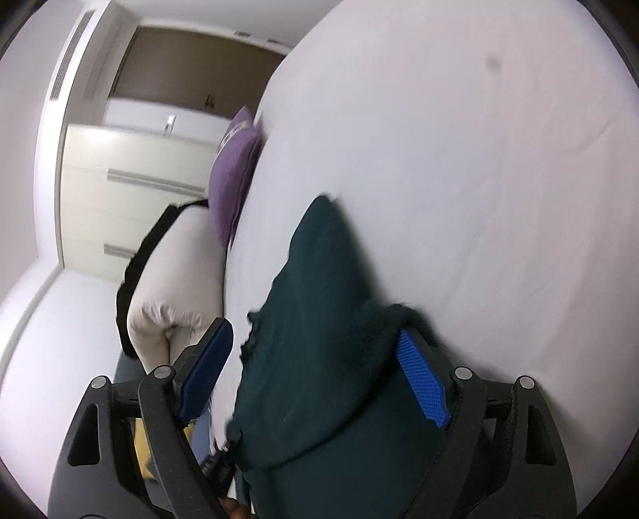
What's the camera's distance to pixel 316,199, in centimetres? around 22.4 cm
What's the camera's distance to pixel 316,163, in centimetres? around 26.9 cm
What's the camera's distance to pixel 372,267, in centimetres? around 15.8 cm
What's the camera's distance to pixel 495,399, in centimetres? around 5.6 cm
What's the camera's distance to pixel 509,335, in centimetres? around 7.1 cm
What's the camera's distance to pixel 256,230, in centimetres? around 48.0 cm
